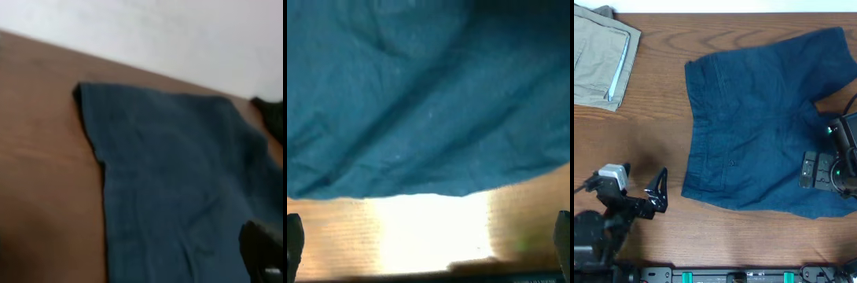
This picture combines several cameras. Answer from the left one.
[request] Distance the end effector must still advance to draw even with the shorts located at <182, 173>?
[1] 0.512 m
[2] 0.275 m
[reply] 2
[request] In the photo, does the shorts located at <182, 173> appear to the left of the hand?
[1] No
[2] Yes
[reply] 1
